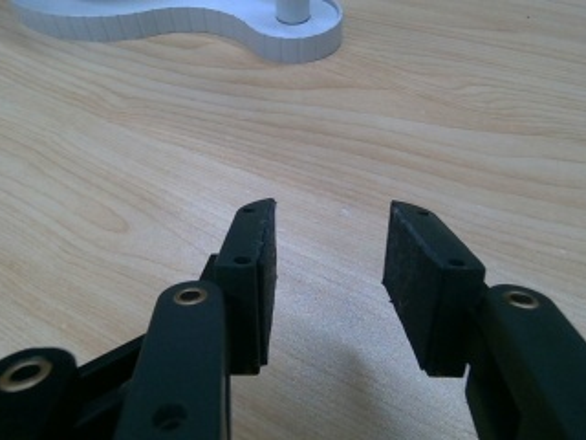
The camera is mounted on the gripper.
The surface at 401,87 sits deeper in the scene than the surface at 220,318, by 14.6 cm.
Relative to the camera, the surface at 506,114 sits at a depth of 19.6 cm.
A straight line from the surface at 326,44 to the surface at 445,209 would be 12.3 cm long.
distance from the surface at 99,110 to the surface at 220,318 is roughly 17.8 cm
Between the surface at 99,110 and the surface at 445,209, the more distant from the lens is the surface at 99,110.
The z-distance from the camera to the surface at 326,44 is 22.5 cm.
